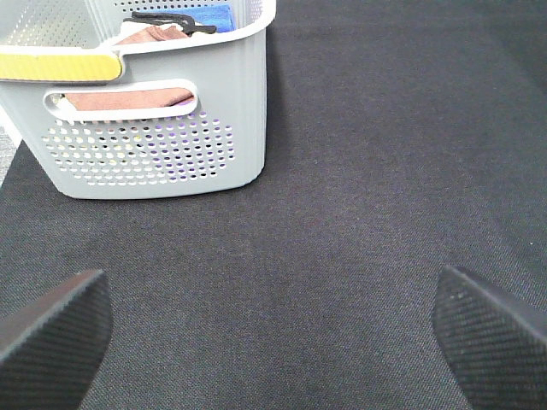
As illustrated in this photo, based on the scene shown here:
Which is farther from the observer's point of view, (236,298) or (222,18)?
(222,18)

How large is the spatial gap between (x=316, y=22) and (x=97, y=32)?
13.02 inches

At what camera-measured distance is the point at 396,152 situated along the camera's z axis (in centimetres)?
49.1

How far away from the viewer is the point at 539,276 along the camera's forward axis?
38.9 centimetres

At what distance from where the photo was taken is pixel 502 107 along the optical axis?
0.538m

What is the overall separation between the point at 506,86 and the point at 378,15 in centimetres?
23.6

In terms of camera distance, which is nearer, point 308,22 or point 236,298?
point 236,298

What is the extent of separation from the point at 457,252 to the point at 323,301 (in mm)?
140

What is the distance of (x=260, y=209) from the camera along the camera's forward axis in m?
0.441

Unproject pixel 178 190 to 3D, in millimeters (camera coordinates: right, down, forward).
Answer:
(-98, 5, 443)

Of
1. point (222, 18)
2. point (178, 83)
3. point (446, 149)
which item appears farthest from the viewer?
point (222, 18)

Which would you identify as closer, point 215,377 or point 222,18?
point 215,377

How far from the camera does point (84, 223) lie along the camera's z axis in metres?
0.436

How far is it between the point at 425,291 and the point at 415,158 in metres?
0.166

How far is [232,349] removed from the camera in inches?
13.76

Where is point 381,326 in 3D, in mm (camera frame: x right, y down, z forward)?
(93, 119, 361)

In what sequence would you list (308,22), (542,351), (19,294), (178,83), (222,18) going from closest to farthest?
(542,351)
(178,83)
(19,294)
(222,18)
(308,22)

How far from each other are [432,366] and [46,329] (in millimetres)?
329

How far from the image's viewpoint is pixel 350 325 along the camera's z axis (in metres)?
0.361

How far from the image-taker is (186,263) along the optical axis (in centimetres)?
40.2

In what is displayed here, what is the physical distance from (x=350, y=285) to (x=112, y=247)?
233 mm

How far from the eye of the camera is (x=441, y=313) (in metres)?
0.115

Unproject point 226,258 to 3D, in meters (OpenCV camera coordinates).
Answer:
(-0.043, 0.069, 0.405)
